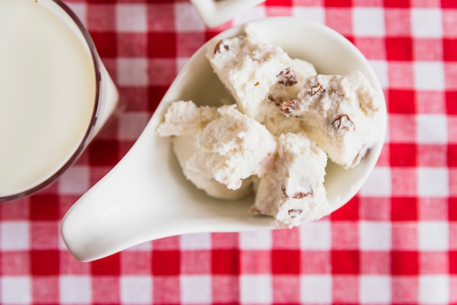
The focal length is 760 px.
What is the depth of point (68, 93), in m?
0.299
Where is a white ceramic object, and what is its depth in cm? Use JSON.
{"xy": [160, 174], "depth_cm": 30.4}
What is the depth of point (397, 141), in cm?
35.1
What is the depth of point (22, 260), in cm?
35.5
